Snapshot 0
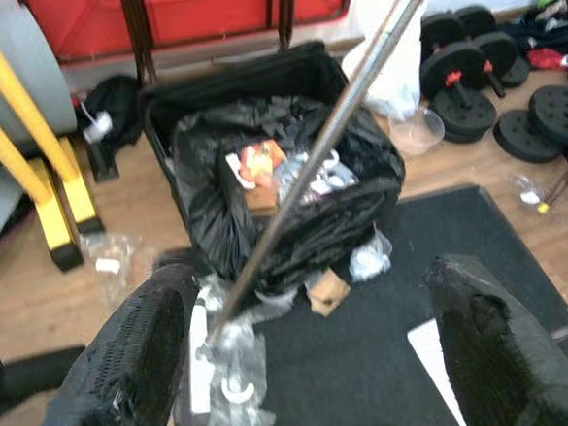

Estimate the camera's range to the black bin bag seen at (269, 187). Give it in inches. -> 34.3
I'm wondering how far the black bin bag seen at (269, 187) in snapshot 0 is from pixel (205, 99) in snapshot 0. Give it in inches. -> 9.3
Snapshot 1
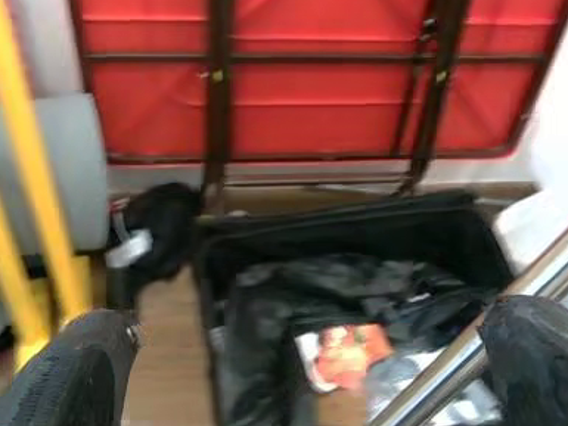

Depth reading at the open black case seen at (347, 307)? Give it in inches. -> 35.3
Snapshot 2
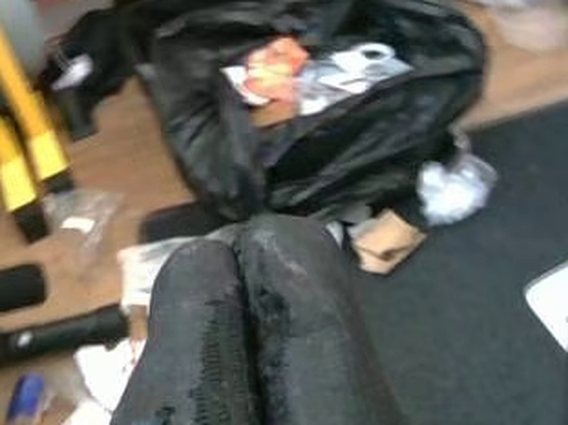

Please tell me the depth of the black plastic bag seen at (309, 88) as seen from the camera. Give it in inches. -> 45.7
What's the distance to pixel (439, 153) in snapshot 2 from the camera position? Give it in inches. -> 44.5
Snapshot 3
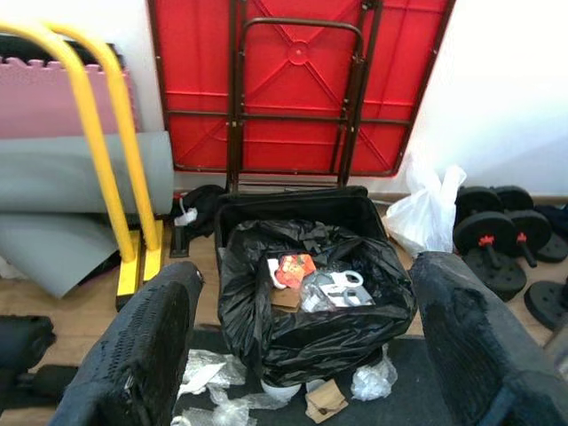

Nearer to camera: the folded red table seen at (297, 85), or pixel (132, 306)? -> pixel (132, 306)
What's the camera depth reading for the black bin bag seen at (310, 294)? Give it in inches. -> 37.1
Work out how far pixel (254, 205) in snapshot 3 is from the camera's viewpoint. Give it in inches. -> 39.3
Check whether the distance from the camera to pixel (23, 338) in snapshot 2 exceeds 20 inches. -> yes
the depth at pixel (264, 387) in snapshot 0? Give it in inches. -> 30.0
